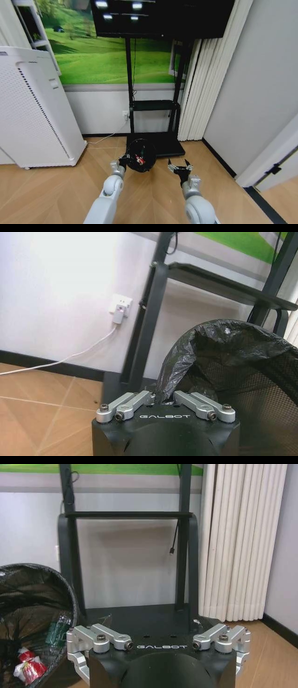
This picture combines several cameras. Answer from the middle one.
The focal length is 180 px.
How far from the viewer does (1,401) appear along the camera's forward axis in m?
0.611

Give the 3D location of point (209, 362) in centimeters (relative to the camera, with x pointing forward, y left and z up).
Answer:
(24.9, -8.1, -2.1)

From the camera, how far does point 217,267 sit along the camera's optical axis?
84.3 cm

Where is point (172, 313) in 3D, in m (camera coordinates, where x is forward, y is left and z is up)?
(0.875, -0.108, 0.160)

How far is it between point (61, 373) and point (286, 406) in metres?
0.881

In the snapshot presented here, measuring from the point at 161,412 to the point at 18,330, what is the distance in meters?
0.889

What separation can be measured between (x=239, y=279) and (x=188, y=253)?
0.927 feet

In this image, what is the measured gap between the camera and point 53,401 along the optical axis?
687 mm

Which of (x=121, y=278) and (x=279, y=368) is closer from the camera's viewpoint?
(x=279, y=368)

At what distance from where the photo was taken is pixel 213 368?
0.835 ft

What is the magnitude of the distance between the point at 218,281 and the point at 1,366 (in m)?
0.936

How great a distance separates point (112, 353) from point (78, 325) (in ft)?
0.664

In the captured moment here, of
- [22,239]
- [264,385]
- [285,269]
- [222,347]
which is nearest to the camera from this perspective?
[222,347]

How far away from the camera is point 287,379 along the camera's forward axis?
0.761 ft

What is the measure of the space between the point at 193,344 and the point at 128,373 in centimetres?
62.3

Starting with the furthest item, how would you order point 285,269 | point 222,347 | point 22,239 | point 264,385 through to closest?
point 285,269, point 22,239, point 264,385, point 222,347

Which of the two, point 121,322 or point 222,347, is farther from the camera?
point 121,322

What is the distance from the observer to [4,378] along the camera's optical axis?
0.728 meters

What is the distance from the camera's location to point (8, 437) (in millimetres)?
503

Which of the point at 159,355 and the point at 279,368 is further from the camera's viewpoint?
the point at 159,355

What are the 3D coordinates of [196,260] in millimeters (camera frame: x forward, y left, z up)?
(820, -211, 388)

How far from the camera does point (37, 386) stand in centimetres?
74.4

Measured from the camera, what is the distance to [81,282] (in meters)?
0.778
